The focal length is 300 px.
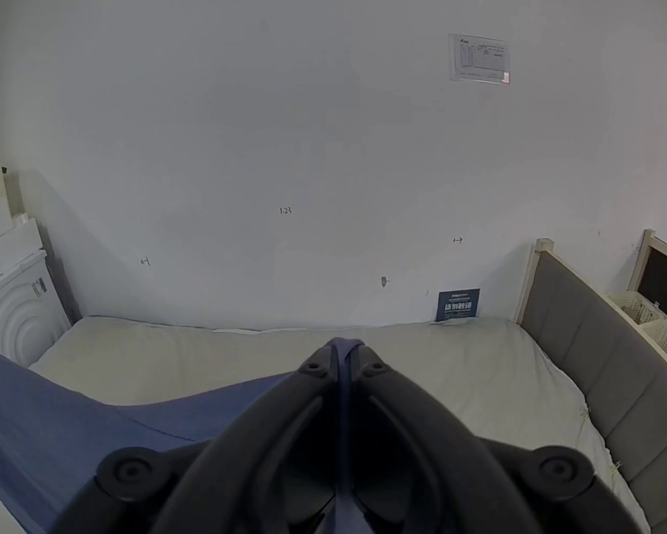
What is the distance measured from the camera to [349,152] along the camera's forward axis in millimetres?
905

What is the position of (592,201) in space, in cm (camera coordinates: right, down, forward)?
(110.5, -24.0, 93.2)

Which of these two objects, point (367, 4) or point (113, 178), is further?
point (113, 178)

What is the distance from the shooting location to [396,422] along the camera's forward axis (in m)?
0.070

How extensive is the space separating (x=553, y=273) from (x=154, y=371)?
141.6 cm

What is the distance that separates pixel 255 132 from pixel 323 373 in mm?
949

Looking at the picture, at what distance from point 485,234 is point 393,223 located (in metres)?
0.361

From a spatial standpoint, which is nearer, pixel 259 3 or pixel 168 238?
pixel 259 3

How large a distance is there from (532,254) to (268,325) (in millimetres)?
1094

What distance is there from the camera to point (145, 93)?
2.656 feet

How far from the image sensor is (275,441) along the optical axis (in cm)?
6.4

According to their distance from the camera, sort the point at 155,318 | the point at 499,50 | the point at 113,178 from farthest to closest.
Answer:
the point at 155,318 → the point at 113,178 → the point at 499,50

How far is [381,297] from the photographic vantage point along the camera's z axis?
3.723 feet

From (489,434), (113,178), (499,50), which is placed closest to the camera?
(489,434)

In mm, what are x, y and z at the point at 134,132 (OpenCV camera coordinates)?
(-749, -471, 874)

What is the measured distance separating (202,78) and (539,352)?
1.471m

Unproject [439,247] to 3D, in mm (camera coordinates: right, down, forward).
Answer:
(384, -67, 1040)

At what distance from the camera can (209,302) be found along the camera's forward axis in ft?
3.835

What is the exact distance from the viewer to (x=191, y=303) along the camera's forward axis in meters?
1.176

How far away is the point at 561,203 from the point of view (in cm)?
94.7

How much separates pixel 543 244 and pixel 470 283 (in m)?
0.328

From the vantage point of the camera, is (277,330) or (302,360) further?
(277,330)

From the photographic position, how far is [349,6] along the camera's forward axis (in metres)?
0.686
